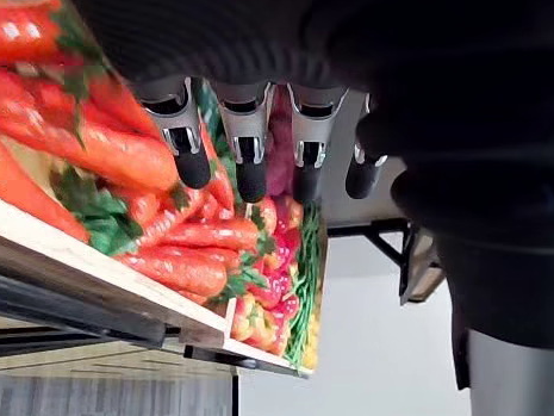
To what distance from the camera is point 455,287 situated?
7.6 cm

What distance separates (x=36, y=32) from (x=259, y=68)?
164 millimetres

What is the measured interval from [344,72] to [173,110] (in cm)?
8.0

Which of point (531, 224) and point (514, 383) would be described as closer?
point (531, 224)

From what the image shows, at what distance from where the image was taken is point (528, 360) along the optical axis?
0.07 meters

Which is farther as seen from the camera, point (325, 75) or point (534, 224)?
point (325, 75)

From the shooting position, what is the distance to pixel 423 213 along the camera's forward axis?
0.217 feet

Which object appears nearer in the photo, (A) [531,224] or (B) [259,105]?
(A) [531,224]

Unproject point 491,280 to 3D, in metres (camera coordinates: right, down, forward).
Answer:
(0.041, 0.014, 0.063)

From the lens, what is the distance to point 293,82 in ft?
0.30

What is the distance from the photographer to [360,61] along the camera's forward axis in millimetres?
63

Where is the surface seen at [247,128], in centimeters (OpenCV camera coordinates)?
(-1.2, -3.2, 15.2)

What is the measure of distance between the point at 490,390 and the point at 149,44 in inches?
4.41

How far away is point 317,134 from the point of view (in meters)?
0.15

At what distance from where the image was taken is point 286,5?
2.56 inches

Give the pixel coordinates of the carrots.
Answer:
(110, 154)

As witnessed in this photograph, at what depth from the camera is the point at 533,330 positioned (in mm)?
63
